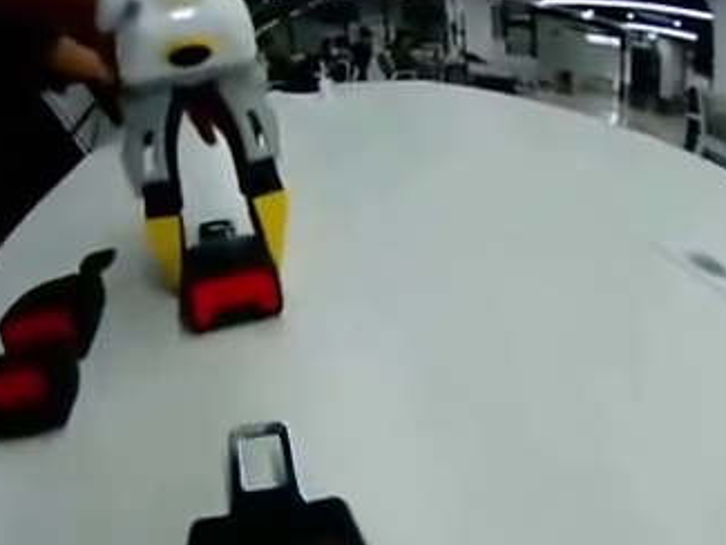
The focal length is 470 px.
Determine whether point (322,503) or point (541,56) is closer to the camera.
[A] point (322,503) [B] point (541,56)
[A] point (322,503)

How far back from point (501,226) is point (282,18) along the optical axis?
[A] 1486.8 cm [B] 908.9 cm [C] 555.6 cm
[C] 555.6 cm

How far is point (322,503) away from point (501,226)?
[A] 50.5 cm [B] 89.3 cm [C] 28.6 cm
[C] 28.6 cm

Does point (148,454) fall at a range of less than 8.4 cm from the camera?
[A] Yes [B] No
[B] No

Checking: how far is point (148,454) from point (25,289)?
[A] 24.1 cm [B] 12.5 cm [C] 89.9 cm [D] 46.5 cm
[A] 24.1 cm

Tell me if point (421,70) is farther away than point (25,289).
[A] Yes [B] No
[A] Yes

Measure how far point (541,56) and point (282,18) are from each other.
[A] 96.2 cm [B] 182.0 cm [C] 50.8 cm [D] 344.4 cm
[D] 344.4 cm

